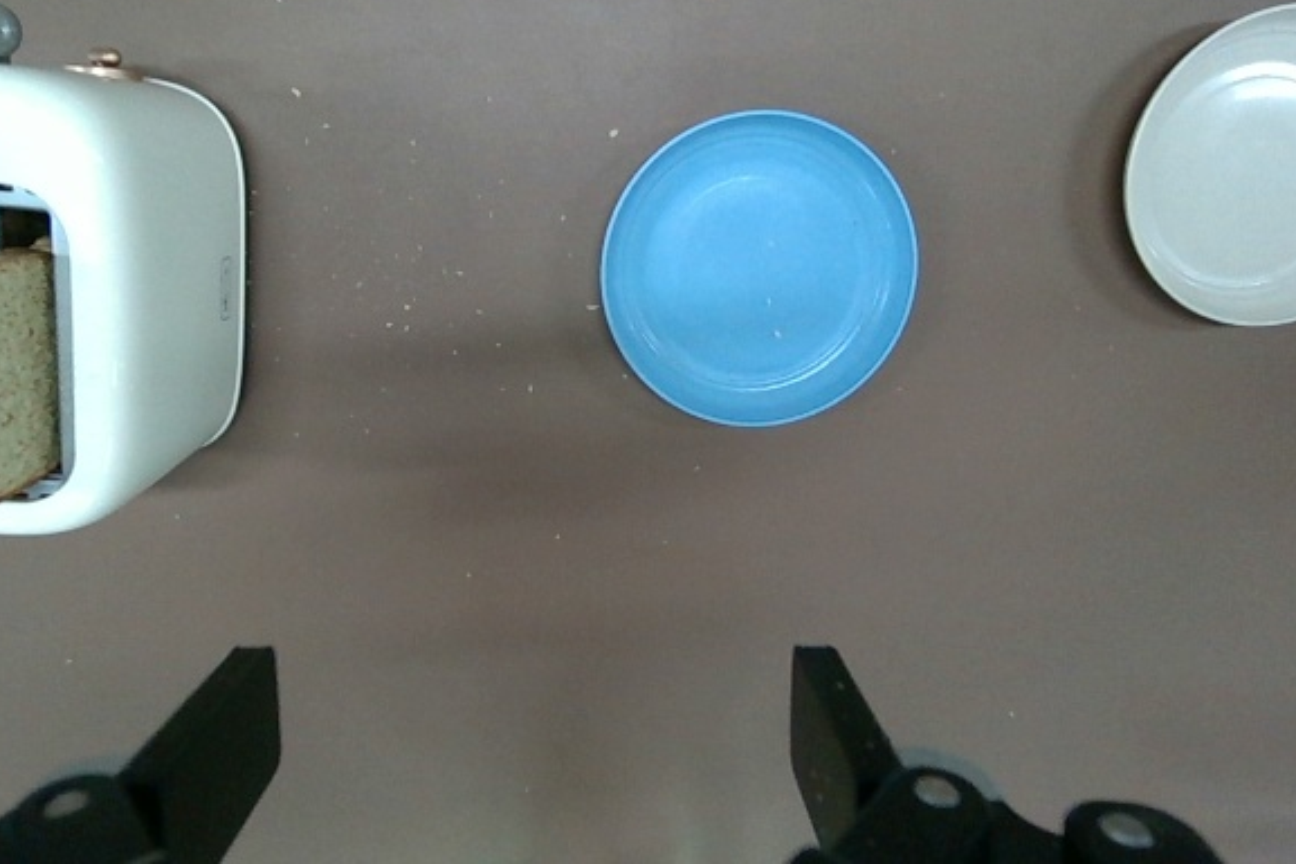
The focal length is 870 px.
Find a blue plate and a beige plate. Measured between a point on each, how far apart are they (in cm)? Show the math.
Blue plate: pixel (762, 270), depth ≈ 56.0 cm
Beige plate: pixel (1223, 167), depth ≈ 55.0 cm
Gap in the image plane ≈ 30.0 cm
Depth gap = 56.0 − 55.0 = 1.0 cm
Straight-line distance = √(gap in the image plane² + depth gap²) = √(30.0² + 1.0²) = 30.0 cm
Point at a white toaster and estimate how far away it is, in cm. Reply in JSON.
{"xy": [138, 301], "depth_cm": 41.3}
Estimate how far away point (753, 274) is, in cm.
56.0
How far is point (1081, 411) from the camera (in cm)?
59.2
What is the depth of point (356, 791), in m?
0.640
